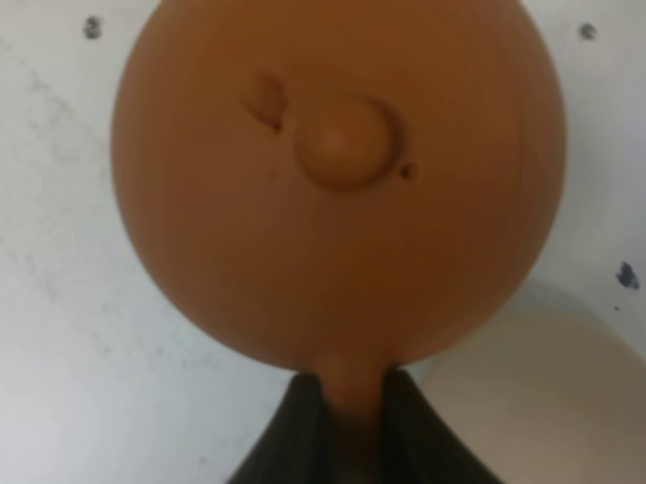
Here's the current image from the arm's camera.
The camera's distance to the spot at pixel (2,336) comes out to 24.5 centimeters.
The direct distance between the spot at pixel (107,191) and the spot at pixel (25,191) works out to 3.2 centimeters.
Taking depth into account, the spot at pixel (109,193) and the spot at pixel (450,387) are 15.8 centimeters apart.
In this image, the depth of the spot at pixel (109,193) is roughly 25.3 centimeters.
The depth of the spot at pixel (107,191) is 25.3 centimeters.
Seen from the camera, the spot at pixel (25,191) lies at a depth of 25.1 centimeters.
